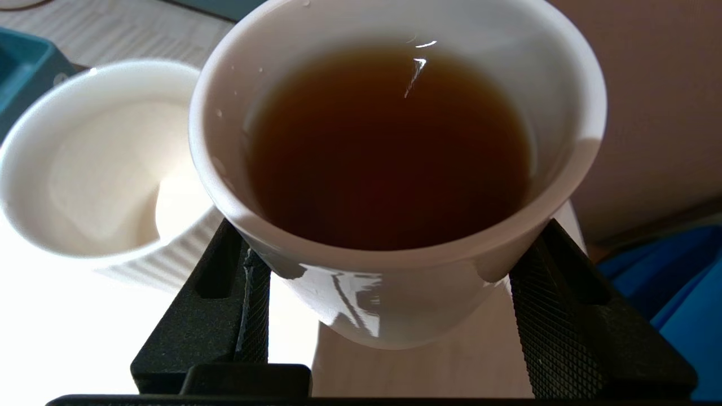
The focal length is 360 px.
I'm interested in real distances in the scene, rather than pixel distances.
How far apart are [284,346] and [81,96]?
0.15m

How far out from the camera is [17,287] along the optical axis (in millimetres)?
205

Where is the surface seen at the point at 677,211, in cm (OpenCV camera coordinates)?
(41.7, 0.9, 47.1)

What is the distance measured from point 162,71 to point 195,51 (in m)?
0.13

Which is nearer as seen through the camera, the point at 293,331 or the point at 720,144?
the point at 293,331

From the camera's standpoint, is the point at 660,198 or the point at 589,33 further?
the point at 660,198

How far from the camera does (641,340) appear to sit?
0.06 metres

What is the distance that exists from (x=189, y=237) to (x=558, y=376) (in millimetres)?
124

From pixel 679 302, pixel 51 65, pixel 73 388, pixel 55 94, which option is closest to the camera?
pixel 55 94

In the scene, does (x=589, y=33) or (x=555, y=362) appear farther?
(x=589, y=33)

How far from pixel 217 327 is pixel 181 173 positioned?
0.20 m

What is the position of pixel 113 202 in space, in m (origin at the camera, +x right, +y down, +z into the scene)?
(-0.139, -0.001, 0.201)

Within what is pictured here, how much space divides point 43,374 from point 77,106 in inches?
5.67

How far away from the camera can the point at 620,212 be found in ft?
1.71

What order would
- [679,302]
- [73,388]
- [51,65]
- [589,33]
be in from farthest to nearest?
[679,302]
[589,33]
[51,65]
[73,388]

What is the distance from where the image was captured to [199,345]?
64 millimetres

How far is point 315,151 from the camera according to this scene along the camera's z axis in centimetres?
10.5

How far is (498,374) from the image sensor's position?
195 millimetres

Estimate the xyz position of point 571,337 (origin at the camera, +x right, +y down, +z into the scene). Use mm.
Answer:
(39, 25, 67)

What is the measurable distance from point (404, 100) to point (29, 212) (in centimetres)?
14.6

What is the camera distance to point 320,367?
195mm

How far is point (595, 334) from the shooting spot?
2.52 inches

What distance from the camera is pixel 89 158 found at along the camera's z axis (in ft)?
0.56
